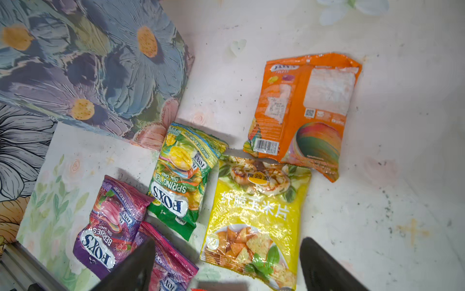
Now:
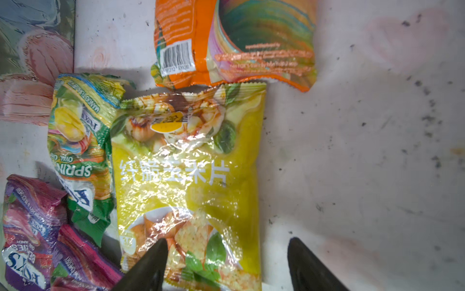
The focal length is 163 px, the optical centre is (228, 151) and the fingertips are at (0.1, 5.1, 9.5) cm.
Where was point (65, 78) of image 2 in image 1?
[180, 128]
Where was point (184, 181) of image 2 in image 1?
[259, 211]
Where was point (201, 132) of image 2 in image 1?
[277, 189]
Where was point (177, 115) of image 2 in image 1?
[261, 174]
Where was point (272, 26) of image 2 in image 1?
[321, 151]
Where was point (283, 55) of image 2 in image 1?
[324, 164]
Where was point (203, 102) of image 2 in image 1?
[275, 171]
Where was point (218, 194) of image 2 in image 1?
[279, 223]
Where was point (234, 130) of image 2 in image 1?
[295, 192]
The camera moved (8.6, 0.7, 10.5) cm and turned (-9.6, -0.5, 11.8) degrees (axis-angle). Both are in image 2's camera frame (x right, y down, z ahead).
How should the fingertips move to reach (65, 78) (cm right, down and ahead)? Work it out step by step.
In image 1: (180, 128)
Lens distortion: small
Corrected for the turn = (180, 128) rotated by (9.6, 0.5, -11.8) degrees = (173, 110)
Disparity in x = 173 - 65 = 108 px
Pixels from centre = 173 - 228 = -55 px
Depth = (focal length * move right - pixels from centre * move ahead) / disparity = (163 * 8.6 - (-55) * 10.5) / 108 = (1401.8 - (-577.5)) / 108 = 1979.3 / 108 = 18.3 cm
Right of the camera ~ -18.3 cm
Down from the camera ~ -7.8 cm
Offset = (right, down, depth) - fingertips = (-18.3, -7.8, 18.3) - (0.1, 5.1, 9.5) = (-18.4, -12.9, 8.8) cm
Between the fingers? no
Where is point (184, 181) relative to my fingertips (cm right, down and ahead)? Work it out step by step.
In image 1: (259, 211)
Lens distortion: small
Corrected for the turn = (259, 211) rotated by (9.6, 0.5, -11.8) degrees = (268, 174)
Disparity in x = 268 - 184 = 84 px
Pixels from centre = 268 - 228 = 40 px
Depth = (focal length * move right - pixels from centre * move ahead) / disparity = (163 * 8.6 - 40 * 10.5) / 84 = (1401.8 - 420) / 84 = 981.8 / 84 = 11.7 cm
Right of the camera ~ -3.1 cm
Down from the camera ~ 2.0 cm
Offset = (right, down, depth) - fingertips = (-3.1, 2.0, 11.7) - (0.1, 5.1, 9.5) = (-3.2, -3.1, 2.2) cm
Between the fingers? no
